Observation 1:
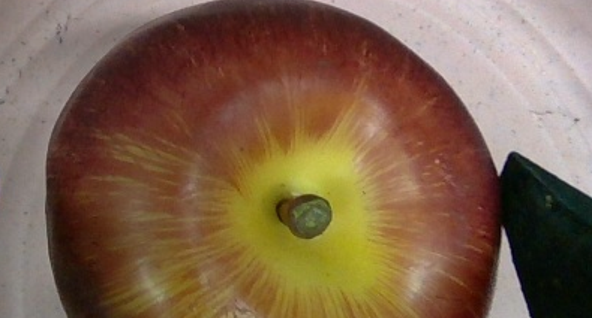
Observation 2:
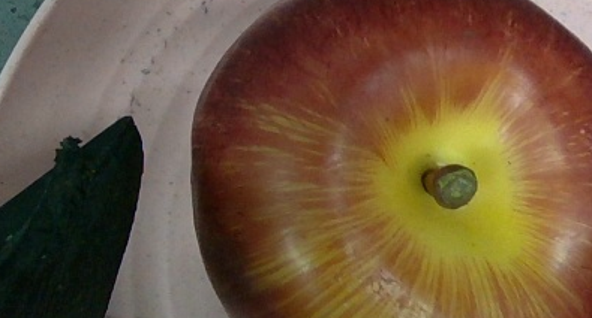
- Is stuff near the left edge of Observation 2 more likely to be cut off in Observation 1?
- yes
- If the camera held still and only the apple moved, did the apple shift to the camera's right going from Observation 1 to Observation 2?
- yes
